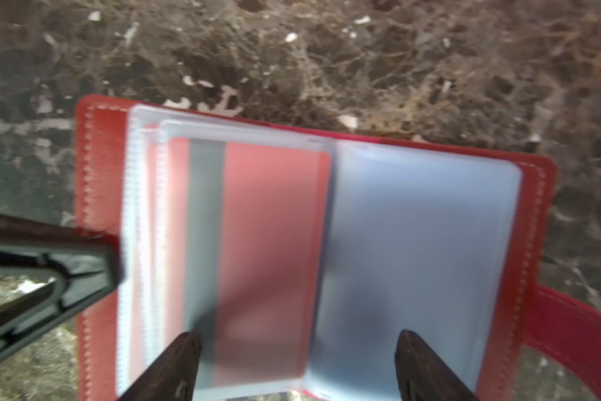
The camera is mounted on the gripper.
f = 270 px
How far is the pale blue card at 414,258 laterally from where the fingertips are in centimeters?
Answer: right: 4.4 centimeters
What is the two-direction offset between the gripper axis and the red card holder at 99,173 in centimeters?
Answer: left: 5.8 centimeters; up: 5.5 centimeters
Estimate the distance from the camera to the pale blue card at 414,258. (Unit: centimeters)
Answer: approximately 10.0 centimeters
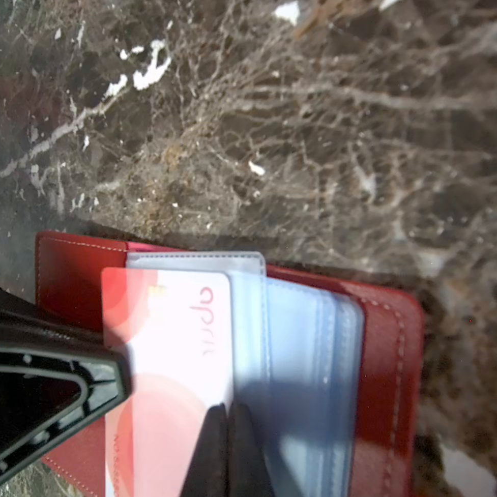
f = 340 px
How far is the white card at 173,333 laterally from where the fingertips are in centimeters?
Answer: left: 1.5 centimeters
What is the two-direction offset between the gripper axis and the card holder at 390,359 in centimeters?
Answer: right: 3.6 centimeters; up: 3.1 centimeters
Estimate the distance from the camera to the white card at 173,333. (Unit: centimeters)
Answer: approximately 10.8 centimeters
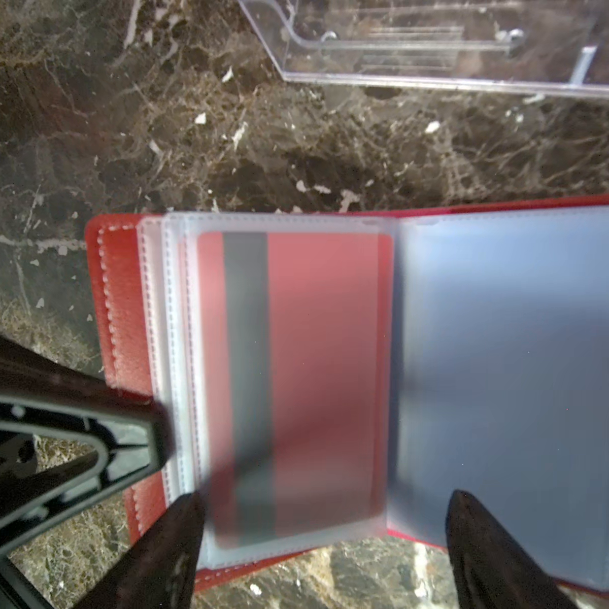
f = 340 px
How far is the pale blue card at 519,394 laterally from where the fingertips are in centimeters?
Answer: right: 5.7 centimeters
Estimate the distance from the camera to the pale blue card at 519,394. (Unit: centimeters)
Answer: approximately 9.6 centimeters
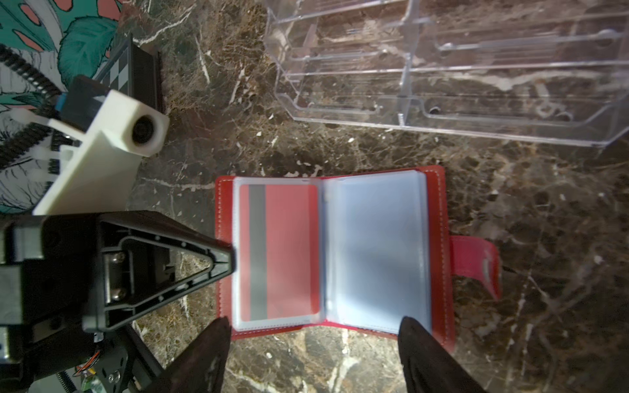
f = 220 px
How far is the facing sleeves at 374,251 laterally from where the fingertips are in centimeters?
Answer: right: 4.4 centimeters
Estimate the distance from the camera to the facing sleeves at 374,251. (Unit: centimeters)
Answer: approximately 15.0 centimeters
